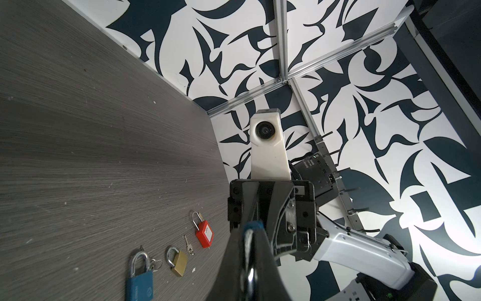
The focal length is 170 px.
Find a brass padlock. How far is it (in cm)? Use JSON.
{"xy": [179, 264], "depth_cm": 32.0}
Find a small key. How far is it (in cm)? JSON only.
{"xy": [189, 246], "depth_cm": 37.6}
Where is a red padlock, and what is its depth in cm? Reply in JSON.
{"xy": [204, 233], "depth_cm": 41.4}
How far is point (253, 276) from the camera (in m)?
0.070
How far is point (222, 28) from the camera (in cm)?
50.8
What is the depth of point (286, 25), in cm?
54.2
